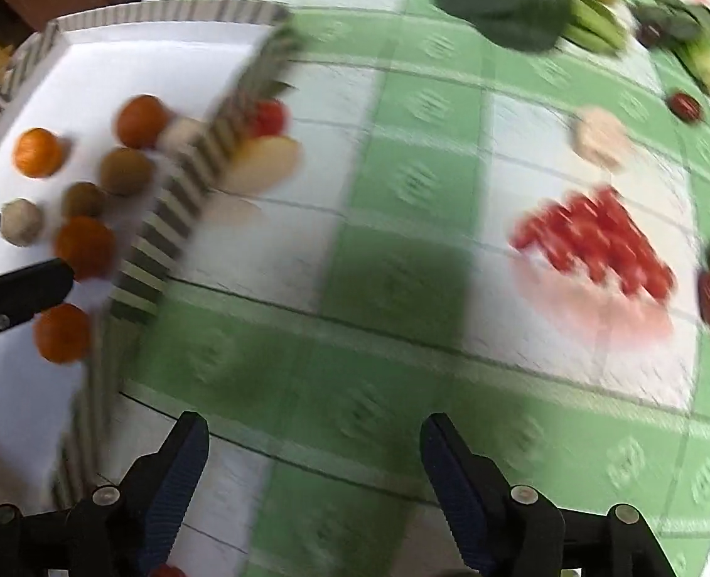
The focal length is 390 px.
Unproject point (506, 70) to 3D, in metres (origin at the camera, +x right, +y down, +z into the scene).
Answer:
(0.089, -0.125, 0.184)

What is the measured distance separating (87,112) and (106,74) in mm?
36

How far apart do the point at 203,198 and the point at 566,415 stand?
0.188m

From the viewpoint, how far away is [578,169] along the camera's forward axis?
0.540ft

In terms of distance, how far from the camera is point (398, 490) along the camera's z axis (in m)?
0.135

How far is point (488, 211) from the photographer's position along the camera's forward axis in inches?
6.38

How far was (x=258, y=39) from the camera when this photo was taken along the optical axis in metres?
0.191

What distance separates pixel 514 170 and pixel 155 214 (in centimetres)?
15.9

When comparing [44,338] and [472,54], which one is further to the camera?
[472,54]

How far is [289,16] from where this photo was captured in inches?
6.58

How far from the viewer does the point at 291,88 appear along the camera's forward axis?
0.624 ft

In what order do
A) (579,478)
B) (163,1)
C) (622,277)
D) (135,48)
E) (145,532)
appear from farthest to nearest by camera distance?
1. (135,48)
2. (163,1)
3. (622,277)
4. (579,478)
5. (145,532)

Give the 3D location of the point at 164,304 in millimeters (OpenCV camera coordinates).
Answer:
(-87, 6, 163)

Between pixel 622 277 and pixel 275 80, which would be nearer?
pixel 622 277

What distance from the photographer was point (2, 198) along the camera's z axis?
181 mm

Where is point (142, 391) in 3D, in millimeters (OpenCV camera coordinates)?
(-96, 46, 152)

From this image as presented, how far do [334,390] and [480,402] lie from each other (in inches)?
2.29

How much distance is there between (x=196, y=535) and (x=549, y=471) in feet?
0.502

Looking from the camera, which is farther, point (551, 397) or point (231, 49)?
point (231, 49)

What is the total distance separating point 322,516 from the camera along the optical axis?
0.436ft

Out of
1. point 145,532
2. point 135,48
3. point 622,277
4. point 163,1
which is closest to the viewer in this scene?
point 145,532

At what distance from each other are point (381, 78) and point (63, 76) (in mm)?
248

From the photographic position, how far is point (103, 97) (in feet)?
0.644
